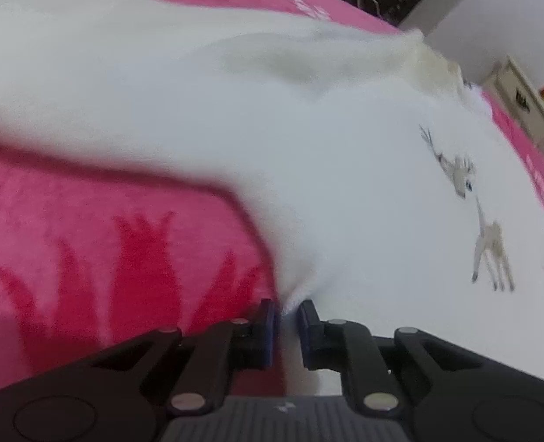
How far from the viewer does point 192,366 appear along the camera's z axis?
74 mm

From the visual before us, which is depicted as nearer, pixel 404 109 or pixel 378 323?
pixel 378 323

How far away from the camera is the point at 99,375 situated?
64mm

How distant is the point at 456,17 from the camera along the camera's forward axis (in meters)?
1.123

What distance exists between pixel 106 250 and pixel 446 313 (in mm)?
212

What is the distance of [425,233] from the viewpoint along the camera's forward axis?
22.1 cm

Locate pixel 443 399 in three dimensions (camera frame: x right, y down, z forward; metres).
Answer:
(0.036, 0.038, 0.055)

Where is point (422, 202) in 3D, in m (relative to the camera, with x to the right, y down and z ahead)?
(0.116, -0.015, 0.234)

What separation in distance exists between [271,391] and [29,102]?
0.176 meters

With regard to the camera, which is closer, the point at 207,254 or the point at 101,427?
the point at 101,427

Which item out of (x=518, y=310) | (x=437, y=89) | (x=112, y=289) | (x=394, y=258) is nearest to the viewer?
(x=112, y=289)

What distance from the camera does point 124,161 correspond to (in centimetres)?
14.5

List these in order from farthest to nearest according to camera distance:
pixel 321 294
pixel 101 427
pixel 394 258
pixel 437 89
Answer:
pixel 437 89
pixel 394 258
pixel 321 294
pixel 101 427

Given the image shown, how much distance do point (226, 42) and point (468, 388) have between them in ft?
0.722

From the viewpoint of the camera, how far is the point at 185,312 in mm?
136

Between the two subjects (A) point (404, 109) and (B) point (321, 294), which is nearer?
(B) point (321, 294)

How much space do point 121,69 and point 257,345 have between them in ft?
0.514

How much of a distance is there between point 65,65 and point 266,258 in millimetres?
152

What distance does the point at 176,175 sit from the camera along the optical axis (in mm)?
158

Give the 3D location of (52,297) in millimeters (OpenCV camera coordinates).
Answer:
(-91, 31, 110)

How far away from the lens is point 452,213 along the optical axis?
0.252 metres

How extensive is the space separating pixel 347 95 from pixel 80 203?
20.4cm

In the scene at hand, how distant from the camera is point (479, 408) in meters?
0.049
